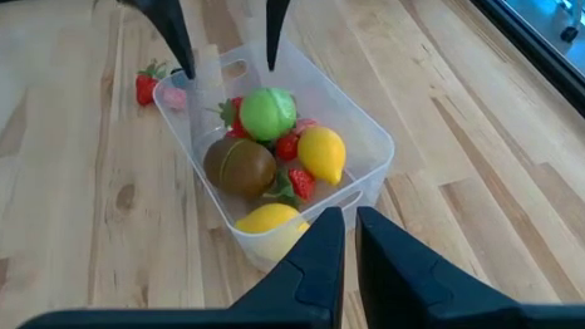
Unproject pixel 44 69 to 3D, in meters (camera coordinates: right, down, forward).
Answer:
(-0.321, -0.123, 0.541)

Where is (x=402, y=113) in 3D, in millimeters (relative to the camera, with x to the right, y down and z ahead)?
(120, -56, 440)

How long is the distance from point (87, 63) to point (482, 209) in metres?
0.51

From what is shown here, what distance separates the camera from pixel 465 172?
38.7cm

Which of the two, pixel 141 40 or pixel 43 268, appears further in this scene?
pixel 141 40

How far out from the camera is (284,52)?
1.361ft

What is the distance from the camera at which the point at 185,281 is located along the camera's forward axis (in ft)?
1.13

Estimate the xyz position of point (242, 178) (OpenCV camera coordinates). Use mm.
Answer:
(-42, 12, 354)

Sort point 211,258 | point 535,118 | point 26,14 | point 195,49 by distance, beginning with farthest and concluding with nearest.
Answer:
point 26,14
point 195,49
point 535,118
point 211,258

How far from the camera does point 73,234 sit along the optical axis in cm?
38.2

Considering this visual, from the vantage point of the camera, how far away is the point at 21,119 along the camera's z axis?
484 mm

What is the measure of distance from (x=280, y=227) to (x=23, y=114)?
1.285ft

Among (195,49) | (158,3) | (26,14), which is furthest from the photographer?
(26,14)

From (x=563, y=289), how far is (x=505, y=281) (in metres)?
0.04

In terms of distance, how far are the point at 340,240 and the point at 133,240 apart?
33.0 centimetres

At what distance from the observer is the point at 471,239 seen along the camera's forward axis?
34.4 centimetres

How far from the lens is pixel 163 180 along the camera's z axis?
1.354 feet

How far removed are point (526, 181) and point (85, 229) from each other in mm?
413

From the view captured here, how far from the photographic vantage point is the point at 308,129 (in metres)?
0.34

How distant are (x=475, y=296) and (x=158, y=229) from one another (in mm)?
353

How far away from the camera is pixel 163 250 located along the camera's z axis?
36.4 cm

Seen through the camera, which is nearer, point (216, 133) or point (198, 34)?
point (216, 133)

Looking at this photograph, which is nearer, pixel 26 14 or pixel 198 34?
pixel 198 34
